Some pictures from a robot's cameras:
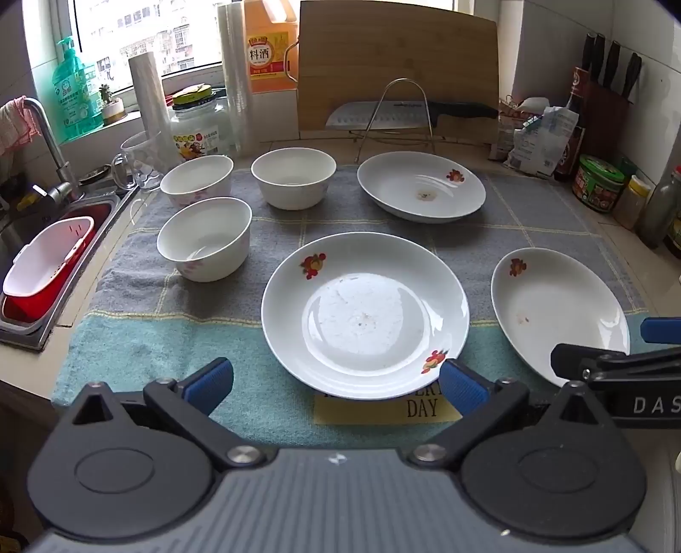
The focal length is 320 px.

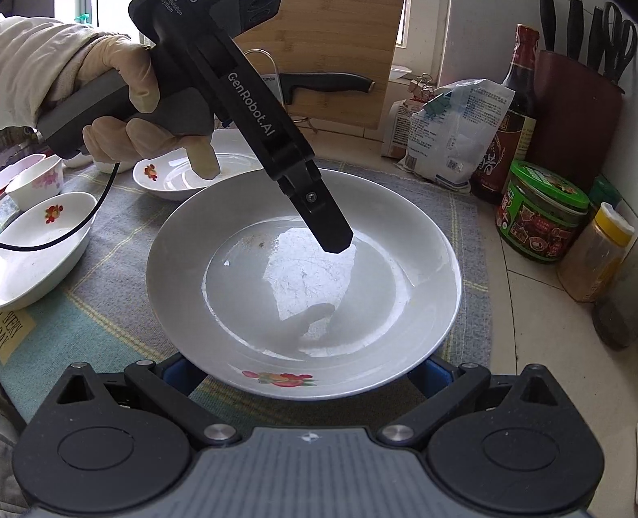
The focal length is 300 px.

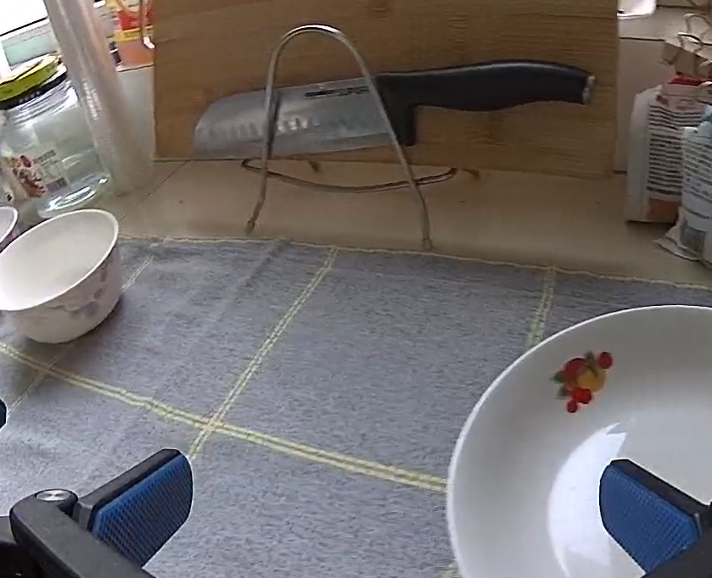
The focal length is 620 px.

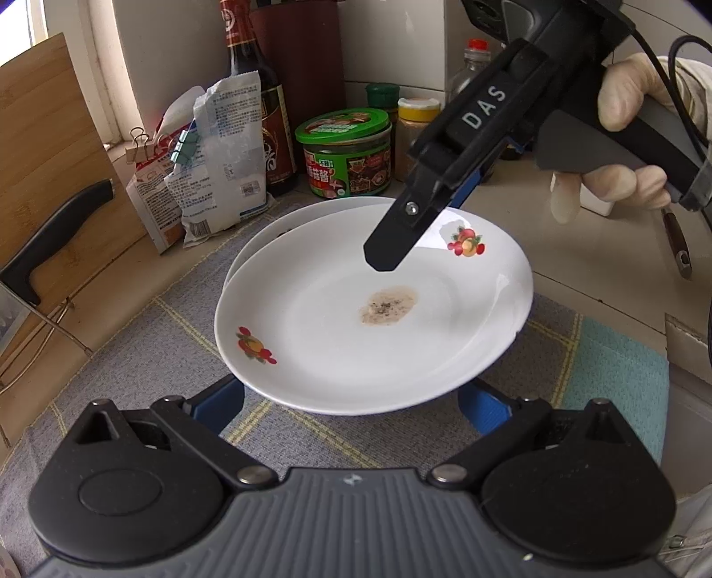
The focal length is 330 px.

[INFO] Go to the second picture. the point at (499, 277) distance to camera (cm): 24
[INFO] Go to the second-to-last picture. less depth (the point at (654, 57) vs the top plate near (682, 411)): top plate near (682, 411)
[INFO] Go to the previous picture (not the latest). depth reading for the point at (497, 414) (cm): 24
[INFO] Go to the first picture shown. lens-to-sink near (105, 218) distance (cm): 45
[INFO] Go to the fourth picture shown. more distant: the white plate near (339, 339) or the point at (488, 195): point at (488, 195)
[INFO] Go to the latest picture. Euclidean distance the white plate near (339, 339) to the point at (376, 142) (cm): 22
